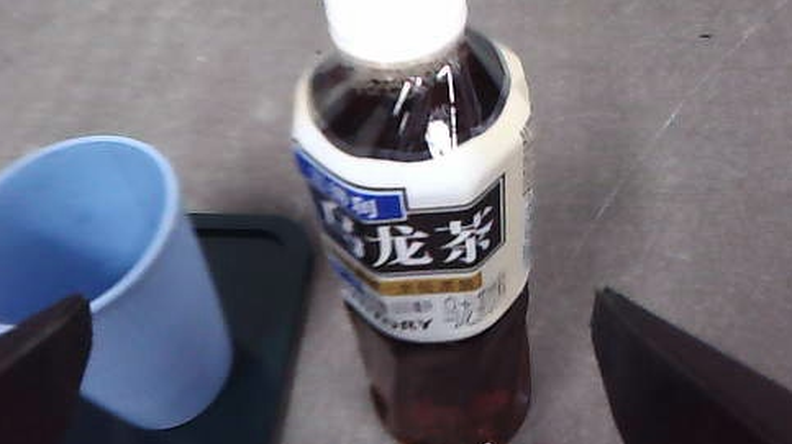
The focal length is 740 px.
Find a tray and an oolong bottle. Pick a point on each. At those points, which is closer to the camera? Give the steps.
Tray: pixel (243, 405), depth ≈ 30.4 cm
Oolong bottle: pixel (425, 195), depth ≈ 16.5 cm
Compare the depths: 16.5 < 30.4
Closer: oolong bottle
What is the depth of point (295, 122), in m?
0.181
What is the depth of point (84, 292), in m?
0.310
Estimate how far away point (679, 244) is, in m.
0.325
